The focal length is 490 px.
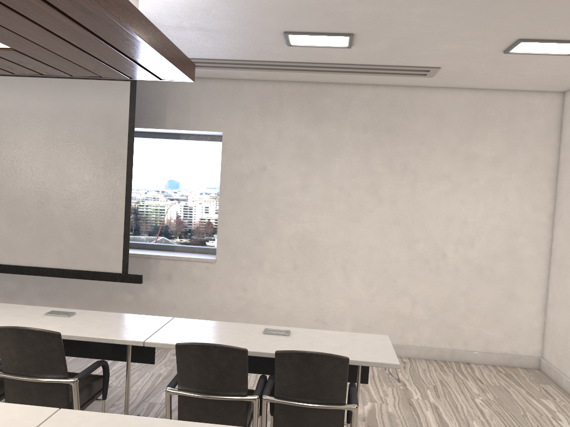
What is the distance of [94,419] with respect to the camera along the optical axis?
196 cm

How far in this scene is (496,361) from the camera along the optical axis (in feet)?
17.3

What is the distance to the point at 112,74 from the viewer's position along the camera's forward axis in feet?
11.2

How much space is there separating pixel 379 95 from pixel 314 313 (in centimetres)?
248

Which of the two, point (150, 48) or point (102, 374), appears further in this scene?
point (102, 374)

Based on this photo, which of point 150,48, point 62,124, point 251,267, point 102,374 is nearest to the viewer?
point 150,48

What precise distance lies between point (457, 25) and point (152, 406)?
3581 mm

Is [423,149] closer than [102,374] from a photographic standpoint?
No

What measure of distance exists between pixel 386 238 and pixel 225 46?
2.60m

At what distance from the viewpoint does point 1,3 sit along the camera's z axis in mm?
2136

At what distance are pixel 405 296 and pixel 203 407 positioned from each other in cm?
326

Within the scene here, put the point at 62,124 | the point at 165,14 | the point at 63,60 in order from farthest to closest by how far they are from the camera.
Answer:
1. the point at 62,124
2. the point at 165,14
3. the point at 63,60

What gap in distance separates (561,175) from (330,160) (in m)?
2.37

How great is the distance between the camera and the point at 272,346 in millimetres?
2997

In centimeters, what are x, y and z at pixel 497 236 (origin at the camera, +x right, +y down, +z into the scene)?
(226, 24, 526)

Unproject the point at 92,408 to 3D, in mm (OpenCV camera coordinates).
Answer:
(-1462, 1478, 3742)

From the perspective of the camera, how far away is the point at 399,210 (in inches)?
210

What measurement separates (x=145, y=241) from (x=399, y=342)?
322 cm

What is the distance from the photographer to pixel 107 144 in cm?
494

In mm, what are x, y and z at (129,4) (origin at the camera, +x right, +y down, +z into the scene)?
(-737, -995, 2347)

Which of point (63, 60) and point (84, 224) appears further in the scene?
point (84, 224)

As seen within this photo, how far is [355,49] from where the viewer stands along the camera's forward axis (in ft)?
13.4

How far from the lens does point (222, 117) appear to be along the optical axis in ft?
17.9
